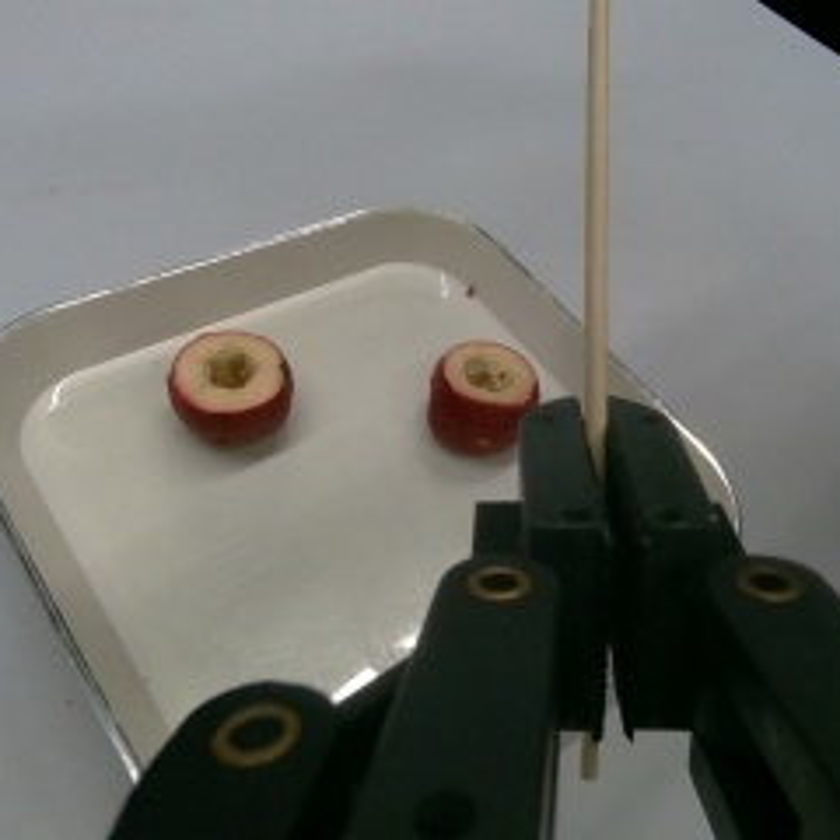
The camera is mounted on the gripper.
* **width (the red hawthorn-like fruit near <229, 383>):** 0.028 m
* **distance from camera to the tray near <239, 568>:** 0.174 m
